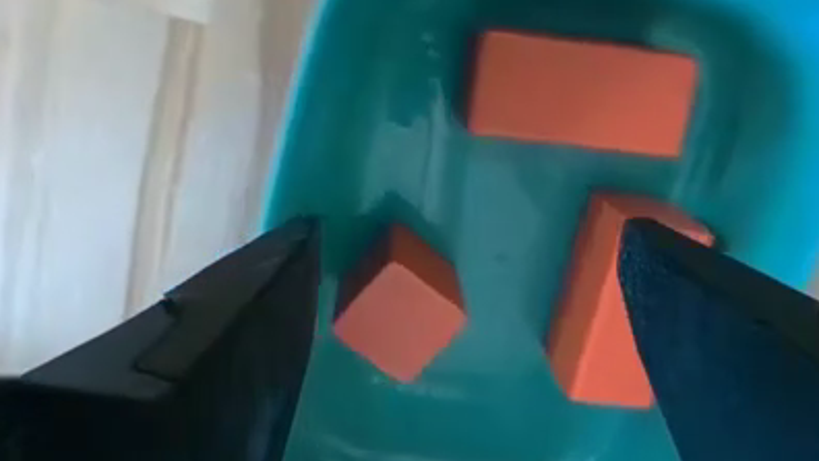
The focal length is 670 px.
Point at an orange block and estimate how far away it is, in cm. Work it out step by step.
Pixel: (598, 96)
Endpoints: (472, 80), (691, 107)
Span in the image = √((691 - 472)² + (107 - 80)²) = 221 px
Physical span ≈ 6.2 cm
Depth = focal length × physical span / span in the image = 670 × 6.2 / 221 = 18.8 cm
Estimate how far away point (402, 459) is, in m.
0.240
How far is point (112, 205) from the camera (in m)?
0.214
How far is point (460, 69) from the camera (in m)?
0.205
